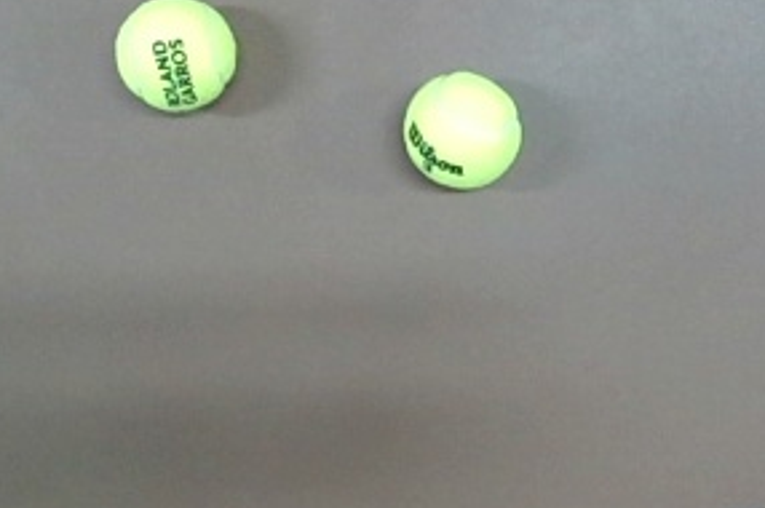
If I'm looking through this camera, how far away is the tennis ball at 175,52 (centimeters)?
58.1 centimetres
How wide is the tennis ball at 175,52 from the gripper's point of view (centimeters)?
6.5 centimetres
